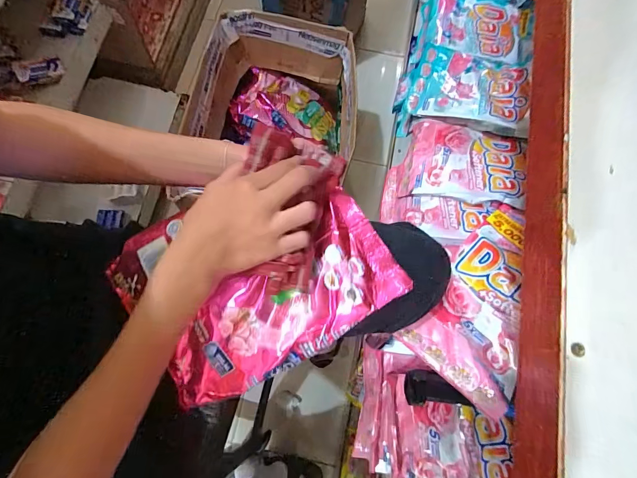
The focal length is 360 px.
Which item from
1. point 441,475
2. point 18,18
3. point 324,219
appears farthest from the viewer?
point 18,18

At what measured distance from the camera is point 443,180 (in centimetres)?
54.0

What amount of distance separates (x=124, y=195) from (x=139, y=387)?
742mm

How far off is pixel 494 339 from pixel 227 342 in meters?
0.306

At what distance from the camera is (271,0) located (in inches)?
40.49

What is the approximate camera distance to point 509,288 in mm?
433

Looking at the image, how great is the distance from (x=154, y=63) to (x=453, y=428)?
3.874 feet

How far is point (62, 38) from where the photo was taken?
2.635 feet

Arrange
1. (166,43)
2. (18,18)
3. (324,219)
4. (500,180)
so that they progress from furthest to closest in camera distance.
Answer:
(166,43), (18,18), (500,180), (324,219)

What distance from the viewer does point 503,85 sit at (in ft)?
1.931

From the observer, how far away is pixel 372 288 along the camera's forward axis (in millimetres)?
347

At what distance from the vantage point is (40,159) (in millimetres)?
332

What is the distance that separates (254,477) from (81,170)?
0.640 meters

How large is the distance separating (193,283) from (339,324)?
0.456 feet

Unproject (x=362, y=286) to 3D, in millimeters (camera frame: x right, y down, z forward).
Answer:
(42, 46, 345)

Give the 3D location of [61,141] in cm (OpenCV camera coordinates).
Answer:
(-23.2, -8.8, 32.6)

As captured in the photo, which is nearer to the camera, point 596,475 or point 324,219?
point 596,475

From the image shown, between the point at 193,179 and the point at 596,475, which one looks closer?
the point at 596,475

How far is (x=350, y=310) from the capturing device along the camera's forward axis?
343mm

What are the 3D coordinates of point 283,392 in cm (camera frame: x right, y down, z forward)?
(-8.9, 38.7, 91.1)

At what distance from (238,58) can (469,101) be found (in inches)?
23.51

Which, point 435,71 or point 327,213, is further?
point 435,71

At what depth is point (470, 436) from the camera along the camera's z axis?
0.432 meters
